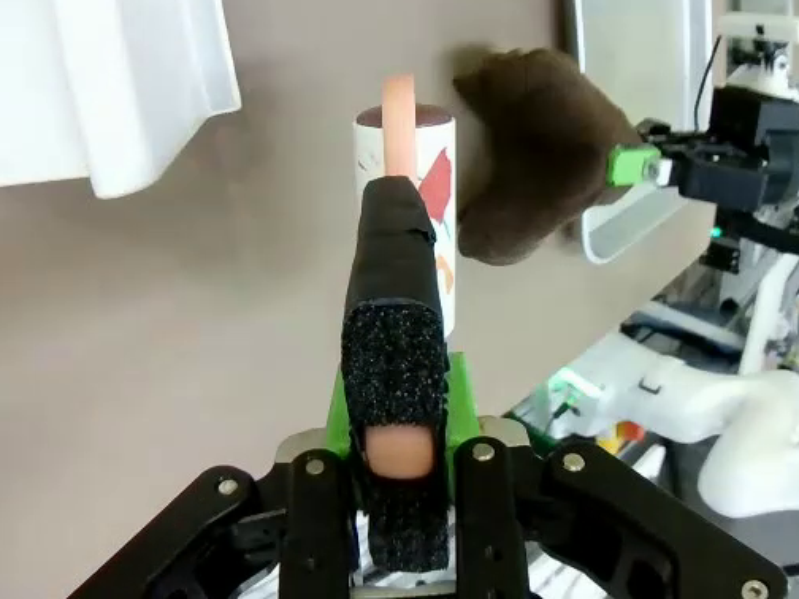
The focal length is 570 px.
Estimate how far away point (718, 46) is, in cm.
66.9
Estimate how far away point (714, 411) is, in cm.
69.6
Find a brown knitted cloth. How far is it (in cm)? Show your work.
Pixel: (555, 127)
Edges: (546, 49), (550, 231)
Span in the image = √((550 - 546)² + (231 - 49)²) = 182 px
Physical span ≈ 11.7 cm
Distance = focal length × physical span / span in the image = 570 × 11.7 / 182 = 36.6 cm
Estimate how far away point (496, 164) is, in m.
0.407
